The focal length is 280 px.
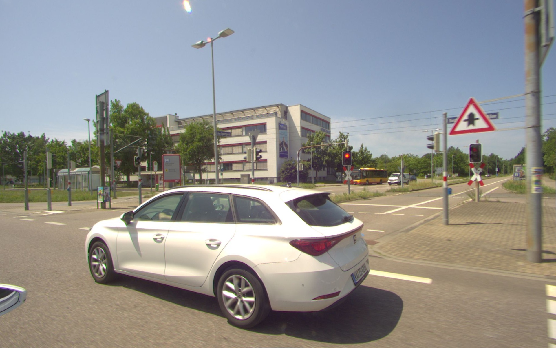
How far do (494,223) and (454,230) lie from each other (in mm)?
2220

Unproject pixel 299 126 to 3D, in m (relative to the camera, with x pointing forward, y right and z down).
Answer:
(55.91, 4.18, -10.00)

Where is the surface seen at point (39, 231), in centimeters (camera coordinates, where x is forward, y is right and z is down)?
(906, -760, 159)

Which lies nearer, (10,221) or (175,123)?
(10,221)

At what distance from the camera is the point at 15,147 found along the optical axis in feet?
233

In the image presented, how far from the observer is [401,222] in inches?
396

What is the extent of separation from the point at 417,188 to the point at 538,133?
90.3 ft

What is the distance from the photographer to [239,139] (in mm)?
54212

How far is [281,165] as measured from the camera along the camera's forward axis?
52.6m

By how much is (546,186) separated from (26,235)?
12758 millimetres

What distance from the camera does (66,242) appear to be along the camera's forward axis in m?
7.34

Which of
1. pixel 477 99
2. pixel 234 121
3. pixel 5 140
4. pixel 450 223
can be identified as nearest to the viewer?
pixel 477 99

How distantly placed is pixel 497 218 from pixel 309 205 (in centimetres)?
1065

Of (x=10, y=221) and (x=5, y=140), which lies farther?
(x=5, y=140)

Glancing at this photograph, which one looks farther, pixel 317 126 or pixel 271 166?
pixel 317 126

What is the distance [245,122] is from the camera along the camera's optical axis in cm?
5364

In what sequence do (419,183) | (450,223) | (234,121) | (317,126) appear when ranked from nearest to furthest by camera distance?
1. (450,223)
2. (419,183)
3. (234,121)
4. (317,126)

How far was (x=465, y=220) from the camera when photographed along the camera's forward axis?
1001 cm

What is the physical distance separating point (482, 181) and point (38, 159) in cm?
7971

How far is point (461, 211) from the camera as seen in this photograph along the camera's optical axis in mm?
12085

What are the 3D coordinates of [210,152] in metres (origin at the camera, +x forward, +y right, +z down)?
(43.41, -10.30, -3.94)

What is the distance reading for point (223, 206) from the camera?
3633 mm

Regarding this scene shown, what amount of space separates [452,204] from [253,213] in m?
16.1
